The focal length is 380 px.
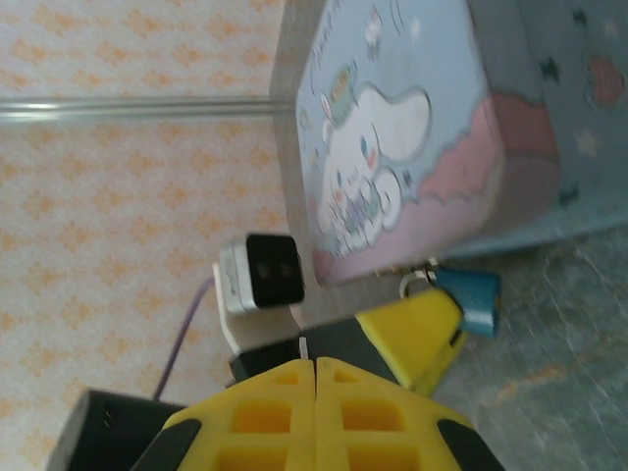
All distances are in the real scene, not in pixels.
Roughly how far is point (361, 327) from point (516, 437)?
11.3cm

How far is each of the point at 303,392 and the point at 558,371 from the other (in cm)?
14.4

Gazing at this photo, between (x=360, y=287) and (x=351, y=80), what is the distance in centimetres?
26.6

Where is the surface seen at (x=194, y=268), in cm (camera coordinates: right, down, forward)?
(-24.4, 7.1, 75.9)

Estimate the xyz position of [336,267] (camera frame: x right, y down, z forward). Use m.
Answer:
(0.009, 0.018, 0.197)

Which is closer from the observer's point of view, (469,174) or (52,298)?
(469,174)

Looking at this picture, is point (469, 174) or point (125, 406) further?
point (125, 406)

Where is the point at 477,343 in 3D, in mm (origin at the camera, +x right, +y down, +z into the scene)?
(91, 64, 218)

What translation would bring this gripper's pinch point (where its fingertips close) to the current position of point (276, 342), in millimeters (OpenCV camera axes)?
(-21, 18, 92)

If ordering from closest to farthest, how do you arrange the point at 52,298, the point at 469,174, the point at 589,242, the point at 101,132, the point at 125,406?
the point at 469,174, the point at 589,242, the point at 125,406, the point at 52,298, the point at 101,132

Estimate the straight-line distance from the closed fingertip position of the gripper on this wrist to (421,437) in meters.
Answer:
0.038

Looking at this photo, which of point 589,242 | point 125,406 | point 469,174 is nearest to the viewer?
point 469,174

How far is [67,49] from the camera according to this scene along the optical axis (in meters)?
0.634

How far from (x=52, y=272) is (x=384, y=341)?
754mm

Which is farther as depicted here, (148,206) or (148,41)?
(148,206)

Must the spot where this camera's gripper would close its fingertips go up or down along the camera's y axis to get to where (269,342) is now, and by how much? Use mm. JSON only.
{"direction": "down", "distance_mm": 19}

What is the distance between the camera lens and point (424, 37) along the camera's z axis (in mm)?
105

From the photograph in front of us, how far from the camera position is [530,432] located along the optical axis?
0.184 metres

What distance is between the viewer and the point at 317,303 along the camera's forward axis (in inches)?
23.09

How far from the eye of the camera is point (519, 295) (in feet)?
0.599

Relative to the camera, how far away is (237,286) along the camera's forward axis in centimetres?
19.9

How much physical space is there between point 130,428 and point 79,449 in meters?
0.022

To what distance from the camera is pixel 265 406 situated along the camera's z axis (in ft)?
0.234

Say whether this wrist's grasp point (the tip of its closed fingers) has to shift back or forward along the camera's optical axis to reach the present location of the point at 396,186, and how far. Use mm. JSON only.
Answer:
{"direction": "forward", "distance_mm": 34}

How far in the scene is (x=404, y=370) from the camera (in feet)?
0.478

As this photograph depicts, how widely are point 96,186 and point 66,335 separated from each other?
284 millimetres

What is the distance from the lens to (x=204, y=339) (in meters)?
0.730
